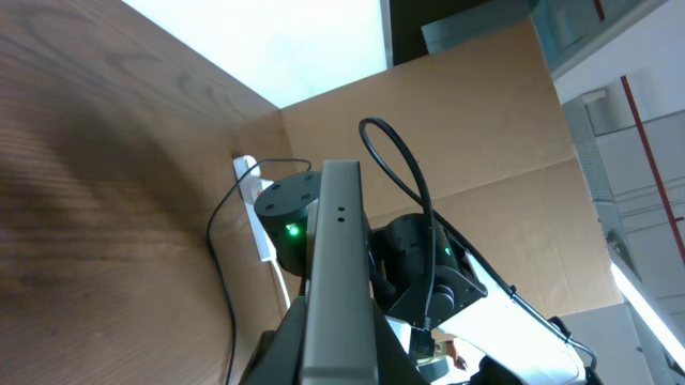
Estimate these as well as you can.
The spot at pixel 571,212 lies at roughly 36.0 inches from the camera.
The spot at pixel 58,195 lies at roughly 12.1 inches from the camera.
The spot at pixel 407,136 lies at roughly 39.0 inches from the camera.
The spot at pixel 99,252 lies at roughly 13.0 inches from the camera.
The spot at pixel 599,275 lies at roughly 35.4 inches from the camera.
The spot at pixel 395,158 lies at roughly 39.0 inches from the camera.
